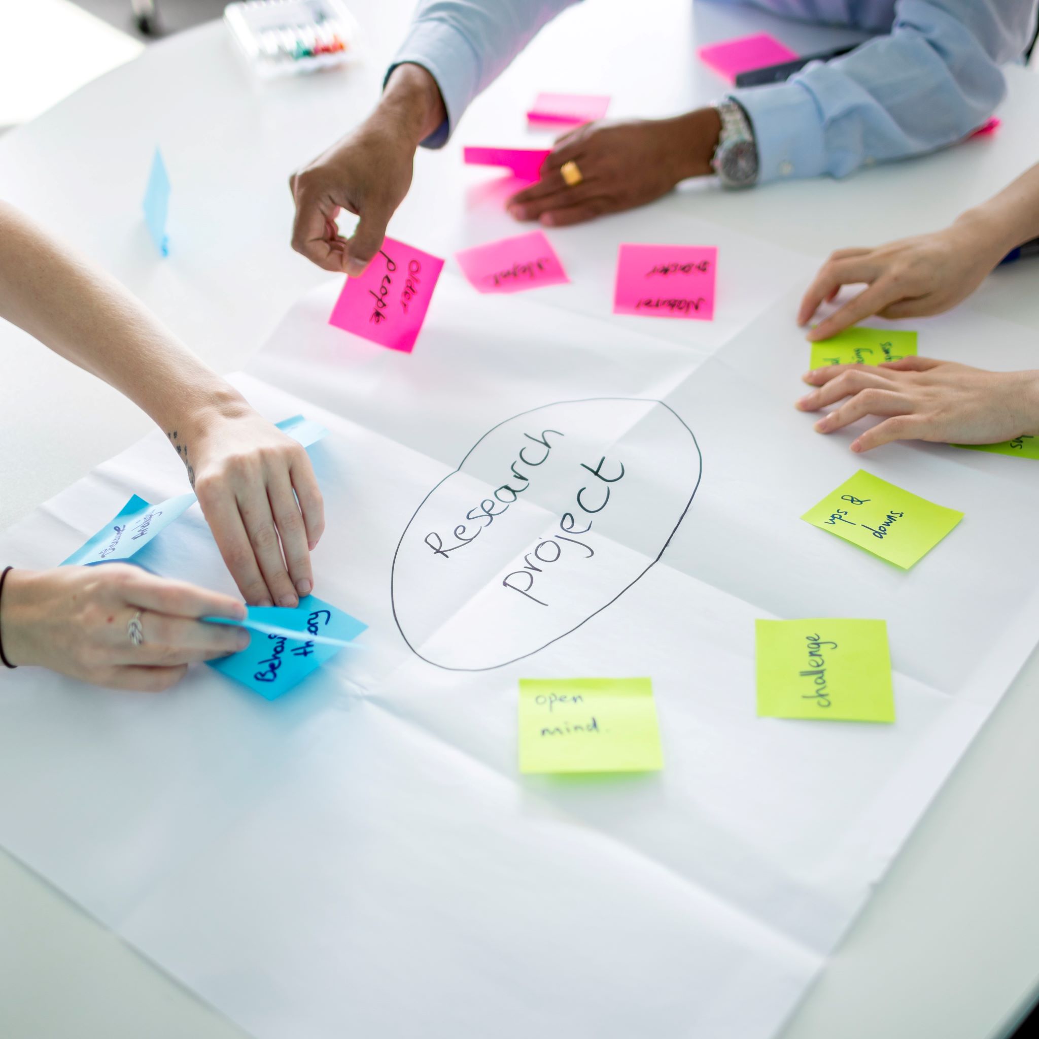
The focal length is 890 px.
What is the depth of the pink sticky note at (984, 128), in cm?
118.8
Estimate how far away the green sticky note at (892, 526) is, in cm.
74.3
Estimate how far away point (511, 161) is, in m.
1.157
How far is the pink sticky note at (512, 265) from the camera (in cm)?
104.2
